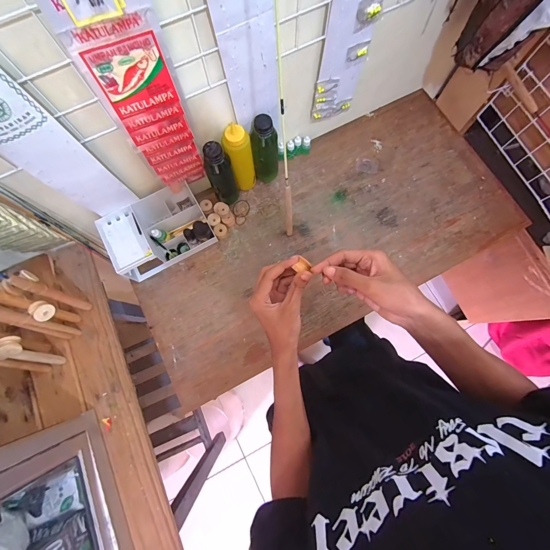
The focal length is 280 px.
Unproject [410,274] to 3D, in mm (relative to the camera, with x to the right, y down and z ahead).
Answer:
(341, -1, 703)

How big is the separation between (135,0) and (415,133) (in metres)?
0.731

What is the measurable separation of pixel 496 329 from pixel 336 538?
1508mm

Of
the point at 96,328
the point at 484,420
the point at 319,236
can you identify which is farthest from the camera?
the point at 319,236

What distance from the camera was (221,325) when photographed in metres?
0.683

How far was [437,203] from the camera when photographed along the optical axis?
74.7cm

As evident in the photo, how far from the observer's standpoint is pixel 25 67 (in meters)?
0.359

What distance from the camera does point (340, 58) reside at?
1.830 feet

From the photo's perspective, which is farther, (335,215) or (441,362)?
(335,215)

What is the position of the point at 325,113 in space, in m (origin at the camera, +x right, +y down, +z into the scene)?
(0.123, -0.398, 0.688)

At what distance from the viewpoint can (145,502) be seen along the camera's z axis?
0.524 metres

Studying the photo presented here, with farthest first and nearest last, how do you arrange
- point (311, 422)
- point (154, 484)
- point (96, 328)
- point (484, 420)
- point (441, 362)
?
point (96, 328)
point (154, 484)
point (311, 422)
point (441, 362)
point (484, 420)

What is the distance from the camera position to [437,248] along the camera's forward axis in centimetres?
71.1

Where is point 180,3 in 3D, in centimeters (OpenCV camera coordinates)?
(-12.7, -36.6, 37.6)

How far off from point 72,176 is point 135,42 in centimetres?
24.6

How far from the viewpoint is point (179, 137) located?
1.755 ft

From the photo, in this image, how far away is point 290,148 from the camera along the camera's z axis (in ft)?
2.439

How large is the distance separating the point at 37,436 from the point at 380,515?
0.526 m

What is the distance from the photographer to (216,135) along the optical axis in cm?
61.7

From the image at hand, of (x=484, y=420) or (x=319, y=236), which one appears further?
(x=319, y=236)

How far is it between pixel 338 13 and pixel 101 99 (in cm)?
41.3

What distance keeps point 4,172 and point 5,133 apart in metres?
0.135
